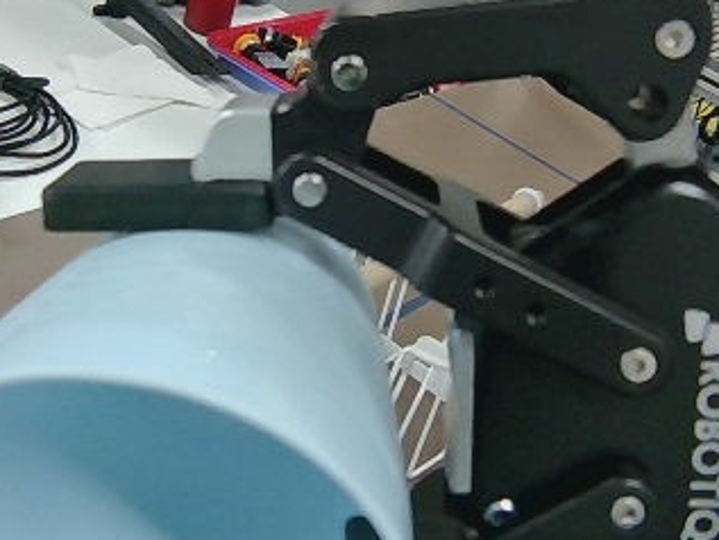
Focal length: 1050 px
Operator: How much distance separates the camera from the spot at pixel column 377, row 85? Answer in cm. Reply in plain English.
Robot: It's 15.3 cm away.
Operator: How much distance separates the camera from the spot at pixel column 379, row 14? Answer in cm. Reply in plain English.
Robot: It's 15.0 cm away.
Operator: How much distance separates the camera from the spot at pixel column 69, row 28? Answer in cm. Reply in plain English.
Robot: It's 124.8 cm away.
